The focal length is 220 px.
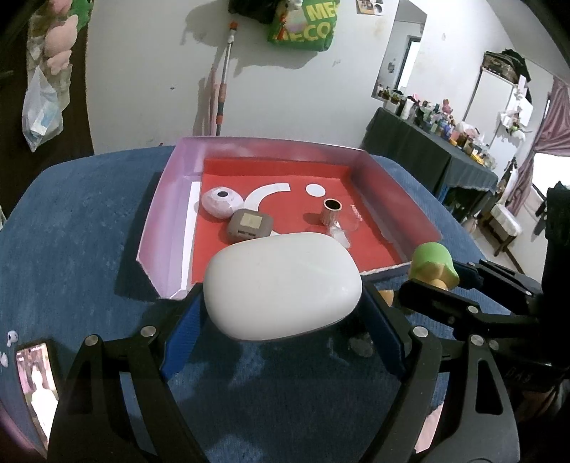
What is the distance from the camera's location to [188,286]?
7.69 inches

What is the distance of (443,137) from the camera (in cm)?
129.5

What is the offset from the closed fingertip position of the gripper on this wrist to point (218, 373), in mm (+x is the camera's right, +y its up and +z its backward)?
(-52, -83, -15)

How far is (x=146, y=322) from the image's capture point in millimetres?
159

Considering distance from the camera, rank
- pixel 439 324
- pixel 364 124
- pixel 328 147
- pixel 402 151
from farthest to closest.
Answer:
pixel 364 124
pixel 402 151
pixel 328 147
pixel 439 324

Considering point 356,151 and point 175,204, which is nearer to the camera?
point 175,204

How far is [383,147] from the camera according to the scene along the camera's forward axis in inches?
51.46

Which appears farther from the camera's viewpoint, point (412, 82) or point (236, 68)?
point (412, 82)

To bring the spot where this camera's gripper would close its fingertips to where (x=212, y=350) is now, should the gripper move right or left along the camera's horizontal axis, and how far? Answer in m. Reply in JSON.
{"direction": "left", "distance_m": 0.059}

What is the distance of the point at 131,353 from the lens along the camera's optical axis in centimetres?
5.3

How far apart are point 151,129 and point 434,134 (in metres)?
1.941

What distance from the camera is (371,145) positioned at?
140.5 centimetres

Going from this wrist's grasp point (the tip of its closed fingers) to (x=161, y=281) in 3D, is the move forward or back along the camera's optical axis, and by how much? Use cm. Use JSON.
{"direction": "forward", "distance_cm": 4.4}

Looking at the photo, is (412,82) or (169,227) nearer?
(169,227)

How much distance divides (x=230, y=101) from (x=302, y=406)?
4.103 ft

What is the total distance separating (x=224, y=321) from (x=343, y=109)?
4.862 ft

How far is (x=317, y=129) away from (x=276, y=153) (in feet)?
3.705

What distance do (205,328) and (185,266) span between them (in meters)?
0.072

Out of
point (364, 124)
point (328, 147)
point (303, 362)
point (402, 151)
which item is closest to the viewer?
point (303, 362)

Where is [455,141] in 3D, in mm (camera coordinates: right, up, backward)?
(1379, 692, -1263)

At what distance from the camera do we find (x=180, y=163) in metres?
0.295

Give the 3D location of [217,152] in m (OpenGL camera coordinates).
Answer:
(-0.100, 0.114, -0.310)

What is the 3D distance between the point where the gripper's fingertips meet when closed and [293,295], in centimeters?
3.4

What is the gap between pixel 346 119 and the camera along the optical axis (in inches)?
51.69

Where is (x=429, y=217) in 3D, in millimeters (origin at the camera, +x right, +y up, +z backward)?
(305, 22, -387)

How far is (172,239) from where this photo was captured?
0.231 metres

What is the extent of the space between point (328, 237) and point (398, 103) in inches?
63.01
